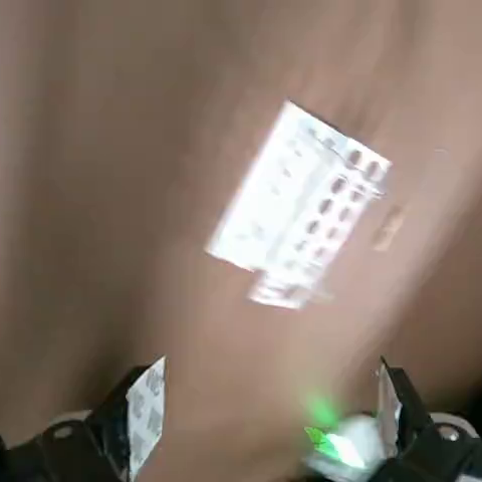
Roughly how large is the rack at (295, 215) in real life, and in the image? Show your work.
Actual span ≈ 23.8 cm
Opposite edges: (261, 270), (342, 134)
Span in pixels = √((342 - 261)² + (270 - 134)²) = 158 px
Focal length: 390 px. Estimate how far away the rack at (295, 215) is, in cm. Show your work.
Depth = focal length × actual span / span in pixels = 390 × 23.8 / 158 = 58.7 cm
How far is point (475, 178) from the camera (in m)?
0.75
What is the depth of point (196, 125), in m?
0.43
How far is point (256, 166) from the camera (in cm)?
49.5
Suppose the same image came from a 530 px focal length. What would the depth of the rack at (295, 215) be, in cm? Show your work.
Depth = focal length × actual span / span in pixels = 530 × 23.8 / 158 = 79.8 cm
